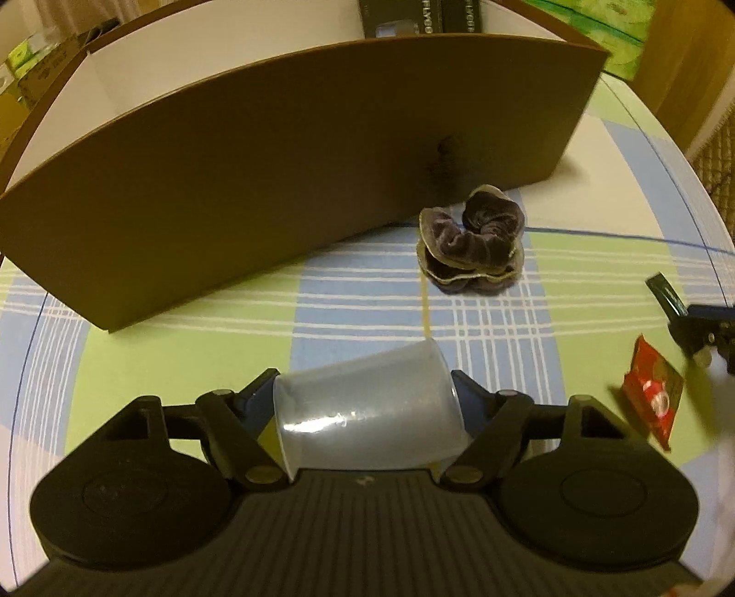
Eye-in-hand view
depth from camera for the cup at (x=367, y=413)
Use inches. roughly 4.7in
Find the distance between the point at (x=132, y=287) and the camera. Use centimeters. roughly 15.1cm
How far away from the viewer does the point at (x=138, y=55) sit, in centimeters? roughly 20.9cm
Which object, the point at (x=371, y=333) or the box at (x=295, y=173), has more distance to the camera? the point at (x=371, y=333)
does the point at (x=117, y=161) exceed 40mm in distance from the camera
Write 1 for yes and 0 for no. 1
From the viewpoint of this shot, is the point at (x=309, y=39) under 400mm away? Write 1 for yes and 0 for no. 1
